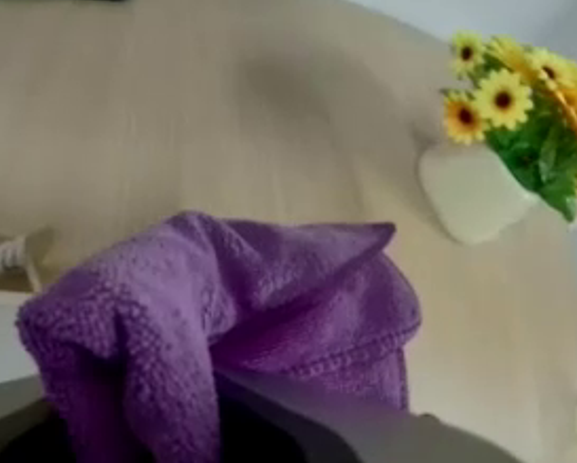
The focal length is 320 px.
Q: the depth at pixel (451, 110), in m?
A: roughly 0.242 metres
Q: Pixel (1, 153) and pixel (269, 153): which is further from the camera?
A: pixel (269, 153)
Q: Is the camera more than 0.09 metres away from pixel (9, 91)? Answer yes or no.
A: yes
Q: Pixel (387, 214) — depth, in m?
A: roughly 0.287 metres
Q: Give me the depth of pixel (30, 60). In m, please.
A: roughly 0.188 metres
